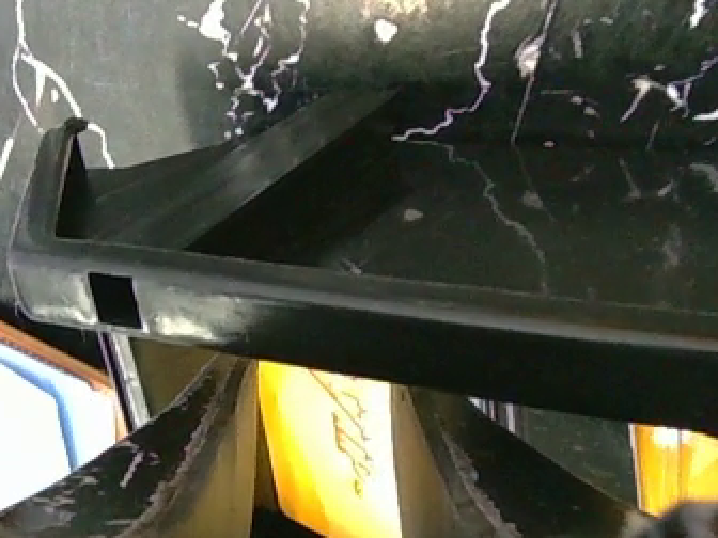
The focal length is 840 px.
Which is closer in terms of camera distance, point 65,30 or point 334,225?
point 334,225

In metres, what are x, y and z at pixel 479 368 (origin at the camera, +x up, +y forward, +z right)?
(-0.010, 0.082, 0.012)

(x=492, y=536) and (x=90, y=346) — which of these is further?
(x=90, y=346)

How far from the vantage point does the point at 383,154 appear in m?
0.149

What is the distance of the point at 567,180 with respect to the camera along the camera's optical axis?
132 millimetres

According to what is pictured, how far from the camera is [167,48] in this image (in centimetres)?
17.4

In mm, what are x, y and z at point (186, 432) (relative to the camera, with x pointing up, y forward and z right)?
(-20, 100, -21)

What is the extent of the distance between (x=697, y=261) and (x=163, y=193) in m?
0.071

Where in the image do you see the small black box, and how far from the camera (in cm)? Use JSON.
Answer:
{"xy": [501, 323], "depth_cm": 7.8}

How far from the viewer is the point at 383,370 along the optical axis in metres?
0.087

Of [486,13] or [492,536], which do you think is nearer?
[492,536]

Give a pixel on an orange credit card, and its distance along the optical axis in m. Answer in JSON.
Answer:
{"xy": [330, 462], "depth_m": 0.184}

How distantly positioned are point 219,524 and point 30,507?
2.0 cm

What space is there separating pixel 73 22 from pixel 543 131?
0.105 meters

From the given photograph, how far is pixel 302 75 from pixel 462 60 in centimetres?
3.3

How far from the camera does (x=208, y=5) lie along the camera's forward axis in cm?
16.5

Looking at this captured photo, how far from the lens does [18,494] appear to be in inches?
9.81

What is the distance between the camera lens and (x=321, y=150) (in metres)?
0.126

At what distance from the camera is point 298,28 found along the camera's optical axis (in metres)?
0.159
